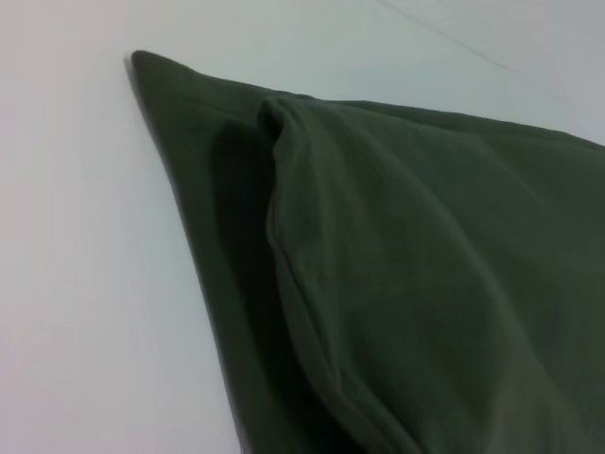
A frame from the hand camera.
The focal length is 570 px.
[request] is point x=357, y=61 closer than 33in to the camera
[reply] yep
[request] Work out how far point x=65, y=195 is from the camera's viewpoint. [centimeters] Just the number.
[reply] 20.2
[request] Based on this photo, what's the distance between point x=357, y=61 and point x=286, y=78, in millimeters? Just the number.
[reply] 67
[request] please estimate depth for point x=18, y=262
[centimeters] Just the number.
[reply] 18.2
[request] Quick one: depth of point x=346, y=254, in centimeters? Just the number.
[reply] 23.4
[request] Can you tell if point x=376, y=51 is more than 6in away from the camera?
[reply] yep
